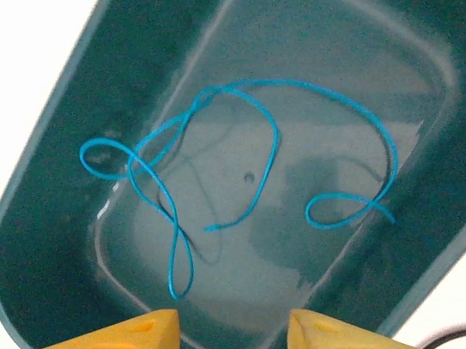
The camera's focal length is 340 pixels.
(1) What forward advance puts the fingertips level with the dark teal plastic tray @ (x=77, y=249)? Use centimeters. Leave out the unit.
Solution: 10.2
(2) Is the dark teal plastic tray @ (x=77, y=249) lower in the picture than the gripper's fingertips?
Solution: no
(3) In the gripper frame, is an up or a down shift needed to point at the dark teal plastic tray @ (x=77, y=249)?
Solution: down
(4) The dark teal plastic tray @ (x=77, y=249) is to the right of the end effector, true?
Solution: no
